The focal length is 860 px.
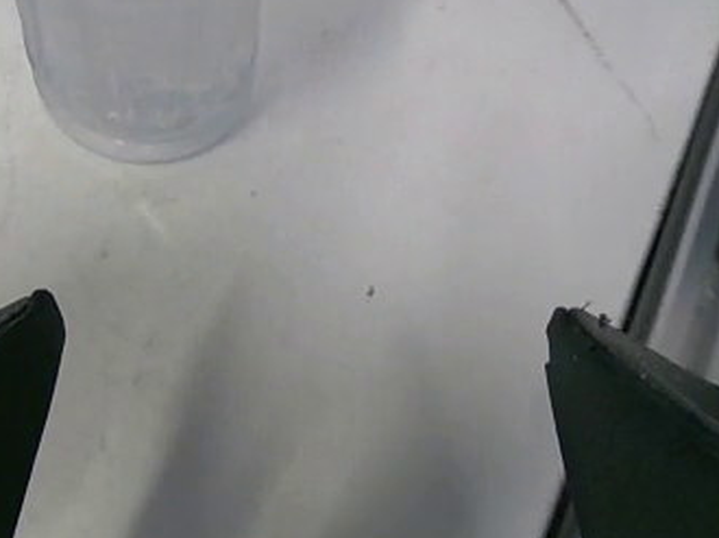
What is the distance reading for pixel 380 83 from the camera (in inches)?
10.54

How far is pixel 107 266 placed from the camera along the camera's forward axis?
22.9 cm

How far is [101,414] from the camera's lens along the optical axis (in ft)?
0.706

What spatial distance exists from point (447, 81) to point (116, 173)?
4.25 inches

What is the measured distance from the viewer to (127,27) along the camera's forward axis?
18.8 cm

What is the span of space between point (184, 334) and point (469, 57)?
0.426 feet

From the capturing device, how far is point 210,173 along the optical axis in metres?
0.245

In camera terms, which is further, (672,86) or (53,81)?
(672,86)

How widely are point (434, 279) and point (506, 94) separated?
0.234 ft

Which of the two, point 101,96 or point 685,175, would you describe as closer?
point 101,96

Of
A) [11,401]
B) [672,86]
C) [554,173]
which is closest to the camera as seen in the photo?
[11,401]

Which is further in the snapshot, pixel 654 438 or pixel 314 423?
pixel 314 423

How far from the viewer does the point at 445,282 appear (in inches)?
9.66

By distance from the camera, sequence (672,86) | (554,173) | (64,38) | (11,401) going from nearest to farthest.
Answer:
(11,401) → (64,38) → (554,173) → (672,86)

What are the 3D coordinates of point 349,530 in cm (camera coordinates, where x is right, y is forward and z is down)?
(-0.3, 21.5, 6.5)

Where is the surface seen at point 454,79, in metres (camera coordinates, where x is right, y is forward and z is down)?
(0.030, 0.273, -0.061)

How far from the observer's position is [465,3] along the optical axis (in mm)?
286

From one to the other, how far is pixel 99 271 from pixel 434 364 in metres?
0.094

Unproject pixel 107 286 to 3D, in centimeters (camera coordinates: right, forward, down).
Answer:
(-6.8, 22.8, 0.5)

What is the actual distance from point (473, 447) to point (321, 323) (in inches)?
2.05

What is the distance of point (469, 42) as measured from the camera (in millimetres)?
280

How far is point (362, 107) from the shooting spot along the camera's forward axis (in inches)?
10.36

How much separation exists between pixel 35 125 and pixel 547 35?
0.168 meters
